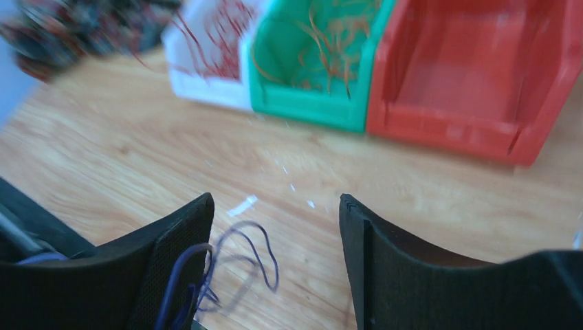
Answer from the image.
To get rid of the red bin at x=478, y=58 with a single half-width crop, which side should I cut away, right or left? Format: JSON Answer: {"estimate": "right"}
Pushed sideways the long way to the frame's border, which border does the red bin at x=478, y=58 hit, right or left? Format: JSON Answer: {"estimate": "left"}
